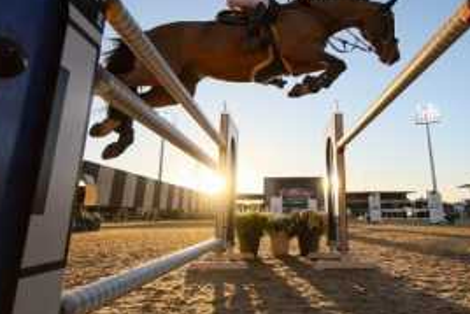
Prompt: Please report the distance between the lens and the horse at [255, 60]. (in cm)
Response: 363 centimeters

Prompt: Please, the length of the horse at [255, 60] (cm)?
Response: 248 centimeters

